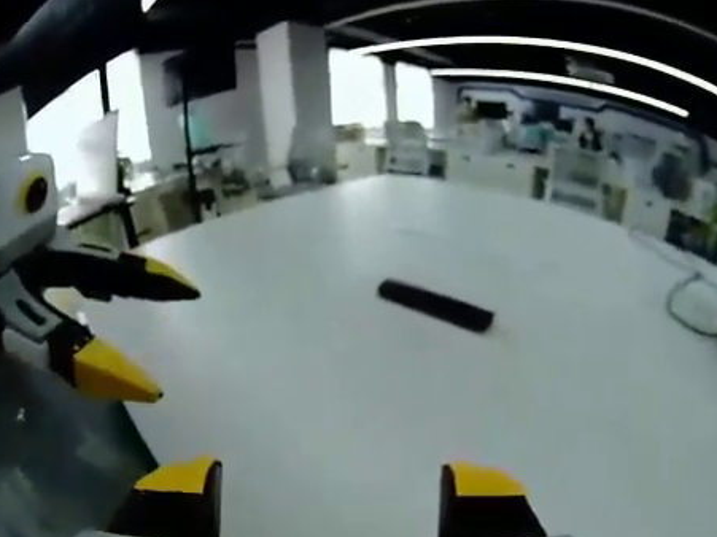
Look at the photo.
Point x=46, y=366 lies at roughly 11.5 cm from the camera.
Point x=433, y=169 lies at roughly 268.9 cm from the camera.
Point x=550, y=283 lies at roughly 47.6 cm from the camera.
Point x=80, y=361 lies at roughly 12.1 cm from the camera.
Point x=204, y=356 lies at roughly 32.5 cm from the camera.
Point x=426, y=256 lies at roughly 55.9 cm from the camera.
